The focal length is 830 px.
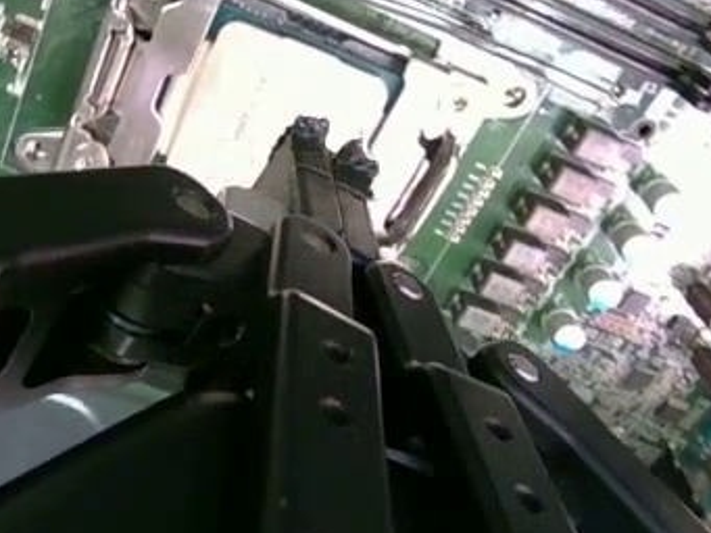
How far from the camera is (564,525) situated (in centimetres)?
8.5

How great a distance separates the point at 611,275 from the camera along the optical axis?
0.211m

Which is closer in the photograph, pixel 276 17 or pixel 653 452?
pixel 276 17

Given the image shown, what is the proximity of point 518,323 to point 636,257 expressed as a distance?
0.114 ft

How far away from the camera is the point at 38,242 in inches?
3.41

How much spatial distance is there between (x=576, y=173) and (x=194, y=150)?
0.086 meters

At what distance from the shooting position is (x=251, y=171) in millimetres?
184

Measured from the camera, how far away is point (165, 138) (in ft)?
0.586

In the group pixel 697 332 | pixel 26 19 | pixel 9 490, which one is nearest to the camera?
pixel 9 490

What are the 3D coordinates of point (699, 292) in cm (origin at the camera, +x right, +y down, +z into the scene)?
(8.5, 0.6, 21.8)

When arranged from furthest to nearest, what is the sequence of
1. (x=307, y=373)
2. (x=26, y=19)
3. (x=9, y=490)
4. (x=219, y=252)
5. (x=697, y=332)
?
(x=697, y=332), (x=26, y=19), (x=219, y=252), (x=307, y=373), (x=9, y=490)

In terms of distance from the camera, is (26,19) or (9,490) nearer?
(9,490)

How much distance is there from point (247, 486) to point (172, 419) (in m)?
0.012

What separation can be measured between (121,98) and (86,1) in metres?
0.022

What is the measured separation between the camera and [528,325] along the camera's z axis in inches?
8.82

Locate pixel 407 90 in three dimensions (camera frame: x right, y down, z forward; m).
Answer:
(0.011, -0.038, 0.178)

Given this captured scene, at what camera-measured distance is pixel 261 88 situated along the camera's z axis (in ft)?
0.570

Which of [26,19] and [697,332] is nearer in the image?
[26,19]

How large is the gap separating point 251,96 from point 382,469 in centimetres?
11.3

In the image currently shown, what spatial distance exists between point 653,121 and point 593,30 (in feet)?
0.094

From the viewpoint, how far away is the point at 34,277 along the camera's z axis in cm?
8.6

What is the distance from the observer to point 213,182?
18.5cm

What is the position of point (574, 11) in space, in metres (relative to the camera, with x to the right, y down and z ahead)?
(0.045, -0.053, 0.178)
